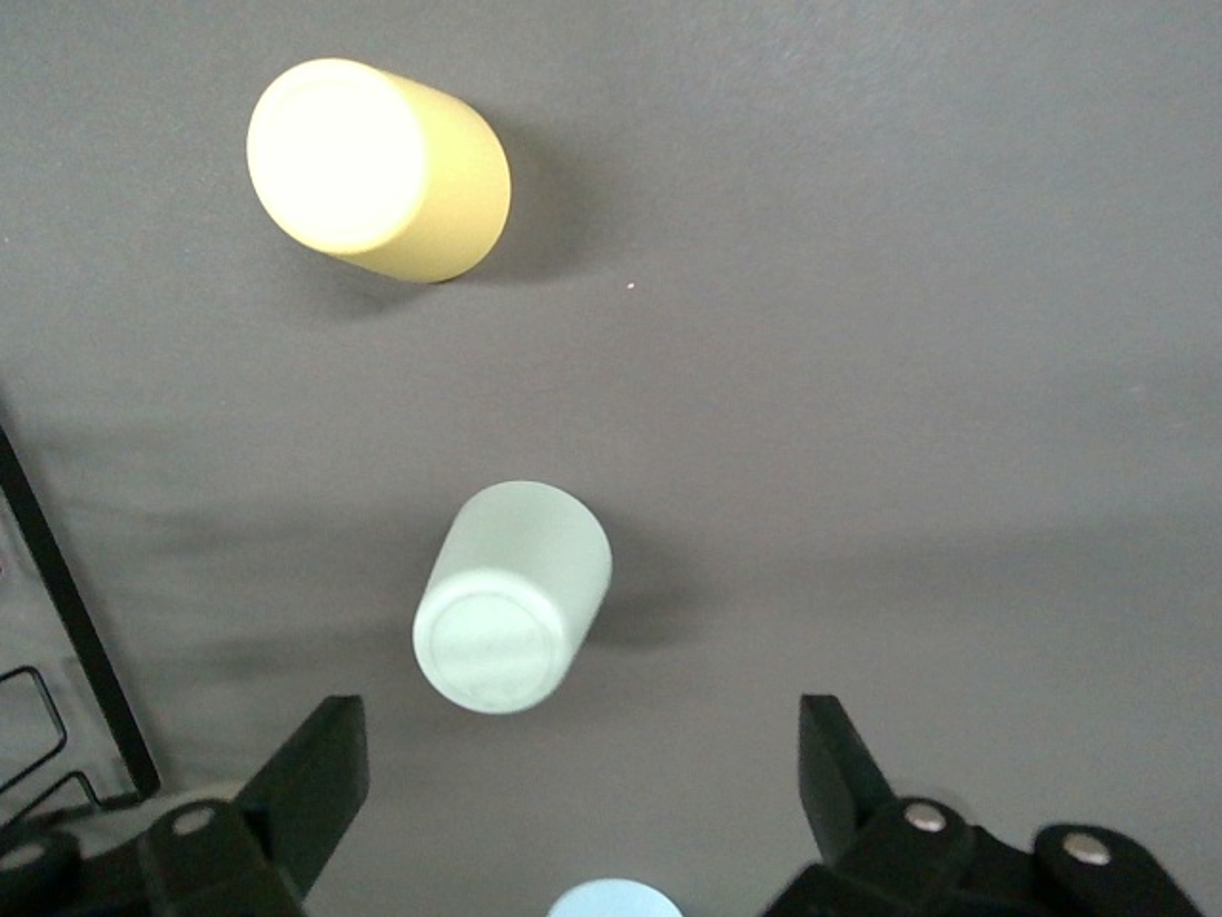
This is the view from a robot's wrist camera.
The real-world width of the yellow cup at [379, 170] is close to 0.061 metres.
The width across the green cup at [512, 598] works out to 0.063 metres.
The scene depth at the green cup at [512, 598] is 0.252 metres.
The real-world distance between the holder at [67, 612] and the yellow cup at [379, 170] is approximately 0.277 metres.
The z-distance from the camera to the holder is 0.348 metres.
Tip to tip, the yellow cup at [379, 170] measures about 0.100 metres.
